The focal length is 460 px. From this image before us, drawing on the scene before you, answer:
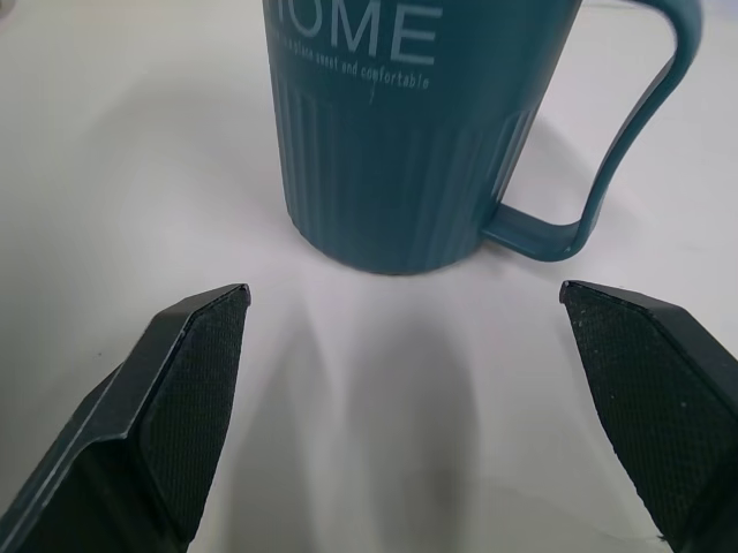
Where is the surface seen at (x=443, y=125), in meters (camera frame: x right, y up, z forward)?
(0.018, 0.033, 0.099)

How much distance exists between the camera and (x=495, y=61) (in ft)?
0.294

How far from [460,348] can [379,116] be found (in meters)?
0.066

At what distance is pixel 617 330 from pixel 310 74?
3.14 inches

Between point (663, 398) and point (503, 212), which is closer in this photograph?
point (663, 398)

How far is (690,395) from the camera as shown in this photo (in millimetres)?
63

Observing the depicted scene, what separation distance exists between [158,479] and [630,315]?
78mm

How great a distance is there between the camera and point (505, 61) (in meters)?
0.091

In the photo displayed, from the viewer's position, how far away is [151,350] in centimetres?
6.7

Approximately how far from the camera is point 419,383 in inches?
4.71

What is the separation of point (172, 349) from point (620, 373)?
0.245 ft

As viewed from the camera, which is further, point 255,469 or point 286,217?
point 286,217

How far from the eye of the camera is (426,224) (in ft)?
0.415

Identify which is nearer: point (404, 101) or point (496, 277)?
point (404, 101)

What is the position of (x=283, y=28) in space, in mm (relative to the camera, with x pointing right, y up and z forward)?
(-17, 52, 95)

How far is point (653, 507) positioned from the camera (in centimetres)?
6.9

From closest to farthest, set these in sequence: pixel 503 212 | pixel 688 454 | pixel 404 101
pixel 688 454 < pixel 404 101 < pixel 503 212

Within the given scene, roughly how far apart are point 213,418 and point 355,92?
0.069m

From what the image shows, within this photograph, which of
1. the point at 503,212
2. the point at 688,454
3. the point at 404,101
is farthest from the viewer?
the point at 503,212

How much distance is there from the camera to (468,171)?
114mm

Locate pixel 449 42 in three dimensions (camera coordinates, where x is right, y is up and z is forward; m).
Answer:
(0.016, 0.043, 0.084)

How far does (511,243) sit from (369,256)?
4.4cm

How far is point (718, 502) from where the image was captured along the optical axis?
0.198 ft
